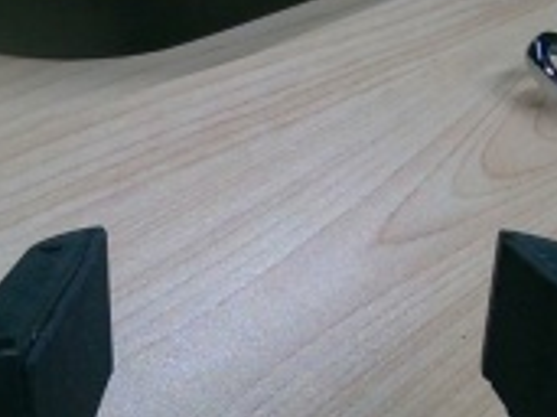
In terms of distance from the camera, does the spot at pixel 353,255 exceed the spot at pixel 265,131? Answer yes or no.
no
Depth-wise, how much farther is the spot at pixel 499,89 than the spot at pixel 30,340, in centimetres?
around 17 cm
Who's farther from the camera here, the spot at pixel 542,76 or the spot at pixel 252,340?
the spot at pixel 542,76
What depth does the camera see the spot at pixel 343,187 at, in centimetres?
around 19 cm
